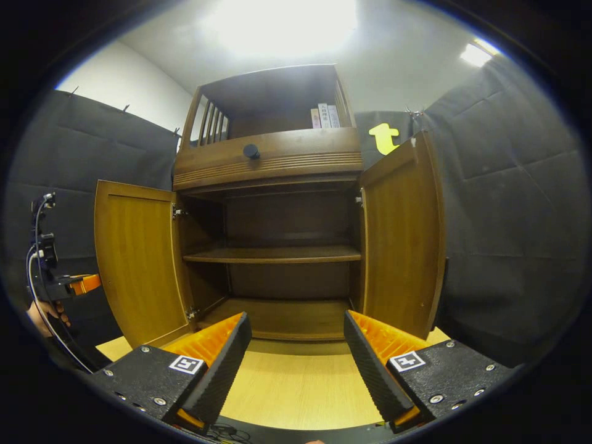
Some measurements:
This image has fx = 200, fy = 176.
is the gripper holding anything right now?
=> No, the jaws are open with nothing between them.
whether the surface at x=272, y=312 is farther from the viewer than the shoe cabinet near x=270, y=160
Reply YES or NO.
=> YES
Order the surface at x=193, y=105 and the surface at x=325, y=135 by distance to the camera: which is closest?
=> the surface at x=325, y=135
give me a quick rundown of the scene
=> A fisheye view from a gripper with two black and orange jaws, facing a brown wooden piece of furniture on a light wood surface. Dark curtains or panels surround it, with bright lights overhead. On the left edge, a hand is holding another device with cables and an orange part.
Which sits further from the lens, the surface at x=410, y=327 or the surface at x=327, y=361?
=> the surface at x=327, y=361
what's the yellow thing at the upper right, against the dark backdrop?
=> It's a bright yellow shape that looks like a lowercase letter t.
